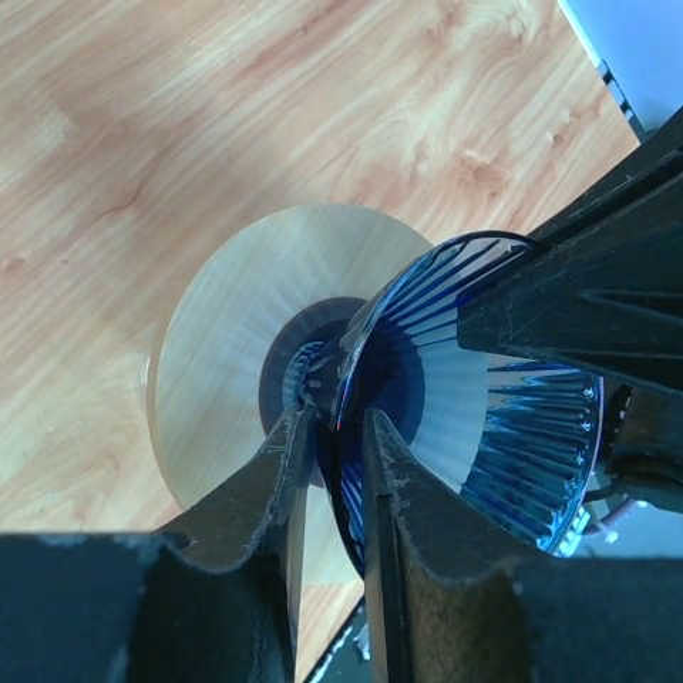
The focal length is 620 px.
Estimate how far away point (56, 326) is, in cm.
28.5
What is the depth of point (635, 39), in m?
0.517
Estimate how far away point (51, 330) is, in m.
0.284
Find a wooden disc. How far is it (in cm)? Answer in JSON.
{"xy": [315, 255], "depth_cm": 18.7}
